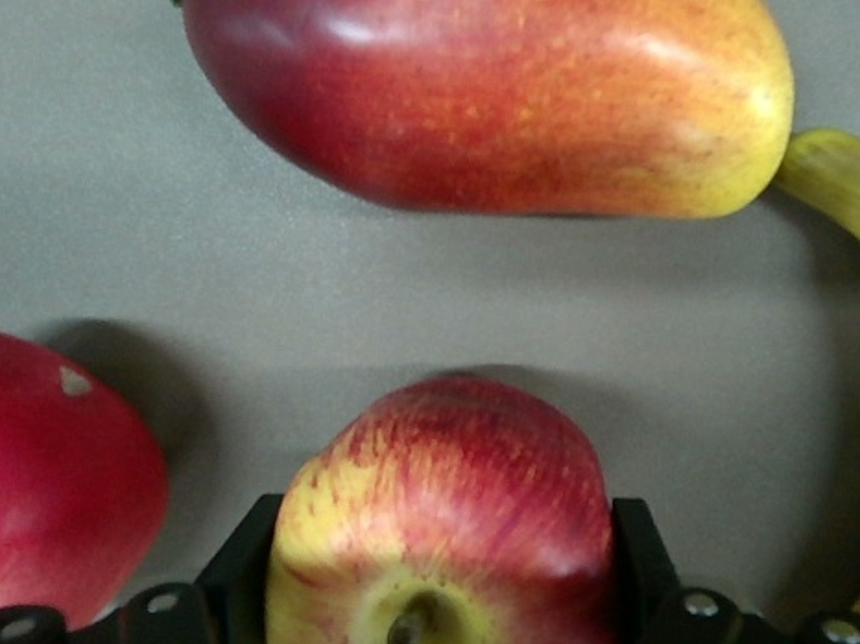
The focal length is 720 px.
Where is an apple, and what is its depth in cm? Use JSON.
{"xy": [441, 558], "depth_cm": 12.2}
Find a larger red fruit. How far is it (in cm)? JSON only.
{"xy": [0, 493], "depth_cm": 13.1}
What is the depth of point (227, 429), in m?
0.187
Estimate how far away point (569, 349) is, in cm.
17.8
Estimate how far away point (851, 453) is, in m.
0.178
